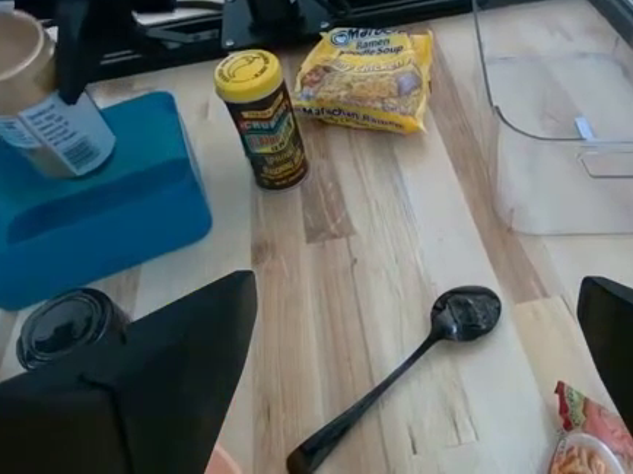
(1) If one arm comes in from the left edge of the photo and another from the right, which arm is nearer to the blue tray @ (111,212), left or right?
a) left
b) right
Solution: a
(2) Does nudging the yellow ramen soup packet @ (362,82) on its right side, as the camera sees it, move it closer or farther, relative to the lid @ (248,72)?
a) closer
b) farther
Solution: a
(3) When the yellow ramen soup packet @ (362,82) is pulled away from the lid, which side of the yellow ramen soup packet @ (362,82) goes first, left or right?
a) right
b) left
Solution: a
